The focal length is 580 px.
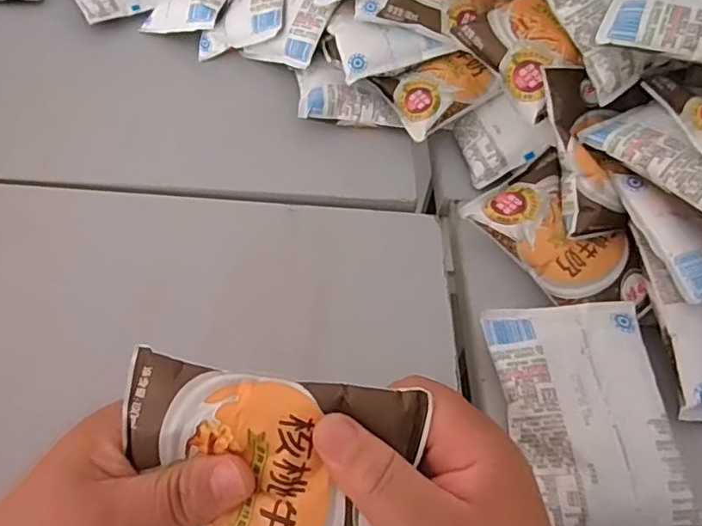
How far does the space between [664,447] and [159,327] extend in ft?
0.980

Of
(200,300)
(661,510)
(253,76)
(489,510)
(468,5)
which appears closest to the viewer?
(489,510)

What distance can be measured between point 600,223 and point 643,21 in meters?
0.133

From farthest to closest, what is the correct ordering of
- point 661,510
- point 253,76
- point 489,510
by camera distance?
point 253,76 → point 661,510 → point 489,510

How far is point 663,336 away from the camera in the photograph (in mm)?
382

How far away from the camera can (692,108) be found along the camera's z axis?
360mm

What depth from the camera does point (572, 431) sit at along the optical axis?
0.343 m

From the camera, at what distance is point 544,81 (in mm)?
396

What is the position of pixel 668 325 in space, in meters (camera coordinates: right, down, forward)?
(0.197, 0.036, 0.379)

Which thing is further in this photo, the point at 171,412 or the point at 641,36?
the point at 641,36

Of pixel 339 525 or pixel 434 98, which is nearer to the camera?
pixel 339 525

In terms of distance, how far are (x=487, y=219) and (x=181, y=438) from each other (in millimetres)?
253

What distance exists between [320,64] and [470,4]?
5.25 inches

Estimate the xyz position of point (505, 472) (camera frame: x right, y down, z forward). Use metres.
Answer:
(0.059, 0.079, 0.240)

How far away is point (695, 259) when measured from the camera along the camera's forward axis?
1.203 ft

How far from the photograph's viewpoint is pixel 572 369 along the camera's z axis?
358 mm

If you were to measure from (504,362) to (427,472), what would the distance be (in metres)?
0.135

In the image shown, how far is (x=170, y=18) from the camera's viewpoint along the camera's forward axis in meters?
0.528

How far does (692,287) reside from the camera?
0.358 m

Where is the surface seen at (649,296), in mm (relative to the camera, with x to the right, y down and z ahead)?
(194, 19, 393)

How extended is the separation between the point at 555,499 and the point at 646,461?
0.177ft

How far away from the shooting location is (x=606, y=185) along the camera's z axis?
39.3cm

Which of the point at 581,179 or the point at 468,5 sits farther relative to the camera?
the point at 468,5
